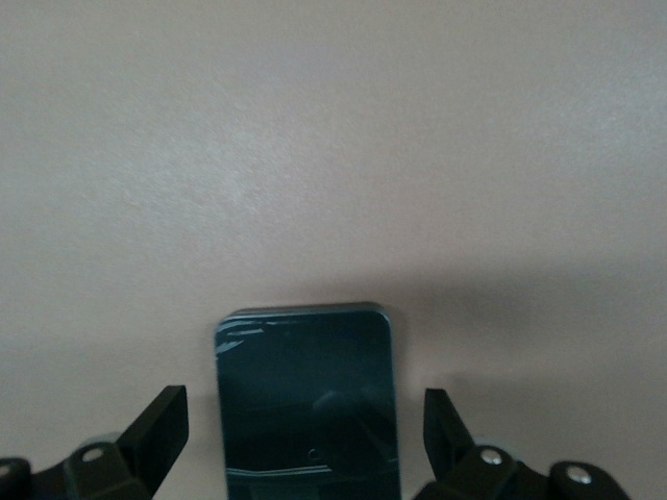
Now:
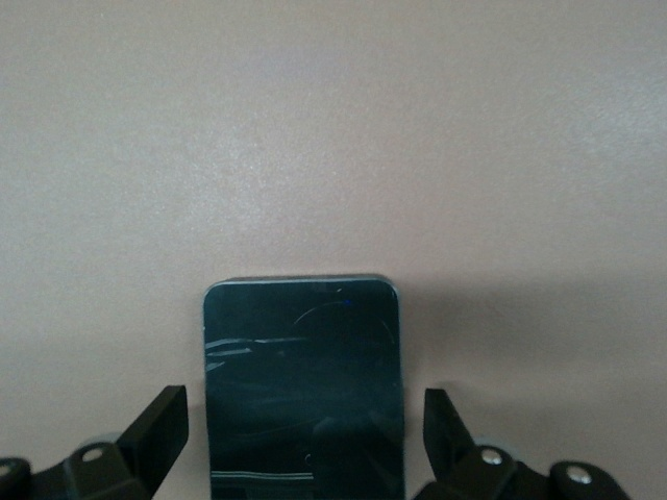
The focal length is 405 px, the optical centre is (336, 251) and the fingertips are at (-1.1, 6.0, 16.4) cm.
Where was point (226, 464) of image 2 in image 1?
[238, 462]
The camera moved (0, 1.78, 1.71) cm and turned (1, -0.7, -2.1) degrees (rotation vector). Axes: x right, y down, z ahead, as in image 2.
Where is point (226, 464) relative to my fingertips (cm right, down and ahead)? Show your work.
Same point in image 1: (238, 462)
Lens distortion: small
Corrected for the turn = (238, 462) rotated by (-1, 0.7, 2.1) degrees = (235, 467)
Shift in x = 235 - 226 = 9 px, too small to triangulate
Depth ≈ 14.6 cm
Right of the camera = (x - centre x) * depth / focal length = (226 - 336) * 14.6 / 405 = -4.0 cm
Down from the camera = (y - centre y) * depth / focal length = (464 - 251) * 14.6 / 405 = 7.7 cm
Offset = (right, down, depth) - fingertips = (-4.0, 7.7, 14.6) - (-1.1, 6.0, 16.4) = (-2.9, 1.7, -1.8) cm
Between the fingers? maybe
